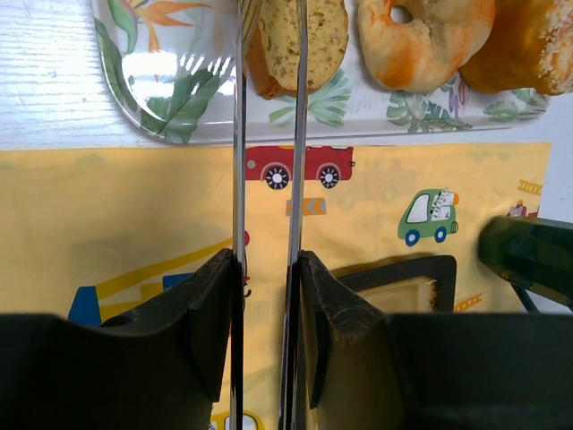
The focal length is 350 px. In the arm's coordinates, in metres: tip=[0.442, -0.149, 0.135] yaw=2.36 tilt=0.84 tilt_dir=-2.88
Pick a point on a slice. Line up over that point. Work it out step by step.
Slice: pixel (273, 53)
Going straight down, the gripper lands at: (194, 215)
Offset right in the picture: about 0.046 m
Offset up in the picture: about 0.106 m
Picture right, in the arm's axes = (cos(yaw), sin(yaw)) = (cos(2.36), sin(2.36)) = (-0.710, 0.704)
Picture up, in the arm's axes = (-sin(yaw), cos(yaw)) = (-0.704, -0.710)
Move = offset right * picture right + offset up * picture up = 0.046 * (-0.710, 0.704) + 0.106 * (-0.704, -0.710) = (-0.107, -0.043) m
Target = tip + move = (0.442, -0.149) + (-0.107, -0.043) = (0.335, -0.192) m
Distance to move = sqrt((-0.107)^2 + (-0.043)^2) = 0.115 m
Lined up to begin with (within 0.02 m)? 0.115 >= 0.02, so no
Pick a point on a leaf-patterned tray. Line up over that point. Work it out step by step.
Leaf-patterned tray: pixel (167, 49)
Going straight down, the gripper lands at: (194, 215)
Offset right in the picture: about -0.014 m
Offset up in the picture: about 0.107 m
Picture right, in the arm's axes = (cos(yaw), sin(yaw)) = (cos(2.36), sin(2.36)) = (-0.710, 0.704)
Picture up, in the arm's axes = (-sin(yaw), cos(yaw)) = (-0.704, -0.710)
Move = offset right * picture right + offset up * picture up = -0.014 * (-0.710, 0.704) + 0.107 * (-0.704, -0.710) = (-0.065, -0.086) m
Target = tip + move = (0.442, -0.149) + (-0.065, -0.086) = (0.377, -0.235) m
Distance to move = sqrt((-0.065)^2 + (-0.086)^2) = 0.108 m
Lined up to begin with (within 0.02 m)? 0.108 >= 0.02, so no
